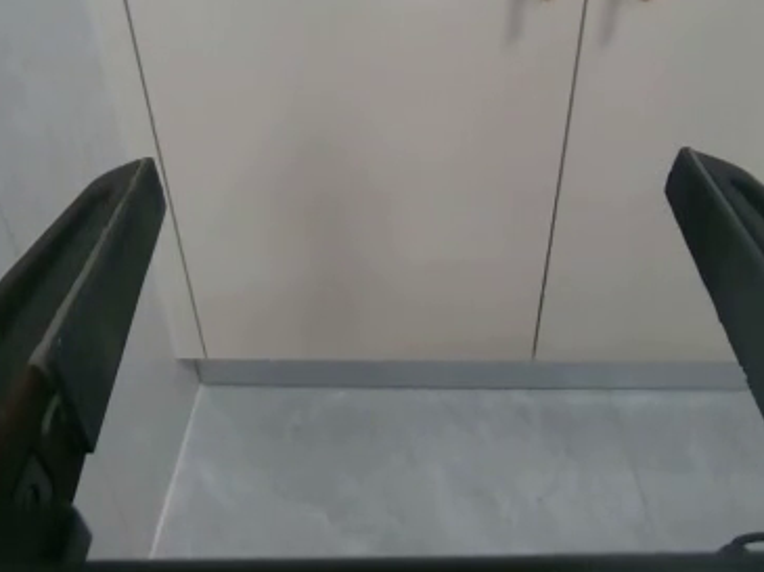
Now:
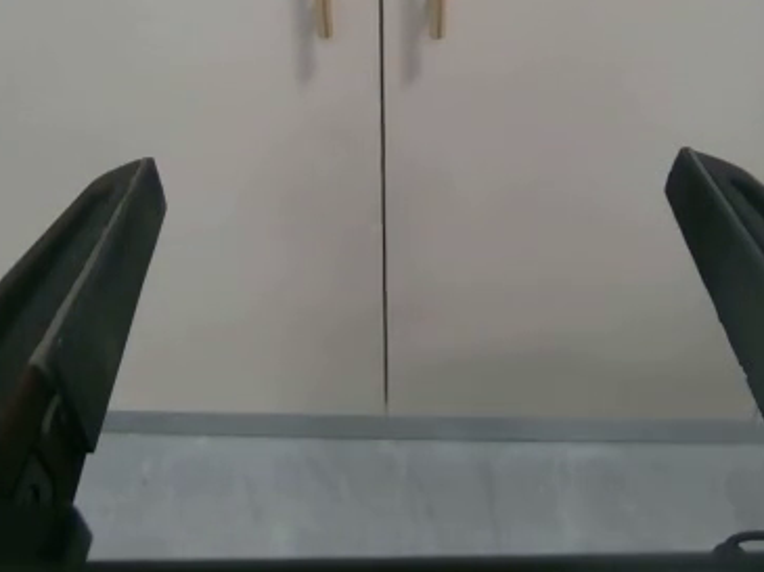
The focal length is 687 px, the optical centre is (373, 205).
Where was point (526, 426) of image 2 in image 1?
[650, 374]
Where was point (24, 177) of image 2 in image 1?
[237, 131]
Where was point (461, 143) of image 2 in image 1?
[642, 98]
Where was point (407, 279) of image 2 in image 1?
[571, 228]
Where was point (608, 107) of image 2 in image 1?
out of view
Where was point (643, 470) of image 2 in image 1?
[759, 414]
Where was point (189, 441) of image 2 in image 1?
[332, 392]
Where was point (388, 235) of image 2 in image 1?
[561, 185]
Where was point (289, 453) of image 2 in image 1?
[429, 402]
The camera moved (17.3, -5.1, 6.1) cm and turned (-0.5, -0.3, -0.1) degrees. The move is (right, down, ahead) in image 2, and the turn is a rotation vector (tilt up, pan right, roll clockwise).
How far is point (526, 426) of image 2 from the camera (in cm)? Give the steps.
Match in image 1: (650, 374)
Lens distortion: small
Corrected for the turn = (650, 374) rotated by (0.5, 0.3, 0.1) degrees = (653, 368)
Parallax in x = 653 − 526 = 127 px
Pixels from centre = 653 − 373 = 280 px
Depth = (focal length × move right − pixels from centre × move ahead) / parallax = (687 × 17.3 − 280 × 6.1) / 127 = (11885.1 − 1708) / 127 = 10177.1 / 127 = 80.1 cm
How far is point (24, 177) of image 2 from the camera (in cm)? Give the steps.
Match in image 1: (237, 131)
Lens distortion: small
Corrected for the turn = (237, 131) rotated by (0.5, 0.3, 0.1) degrees = (241, 125)
Parallax in x = 241 − 24 = 217 px
Pixels from centre = 241 − 373 = -132 px
Depth = (focal length × move right − pixels from centre × move ahead) / parallax = (687 × 17.3 − (-132) × 6.1) / 217 = (11885.1 − (-805.2)) / 217 = 12690.3 / 217 = 58.5 cm
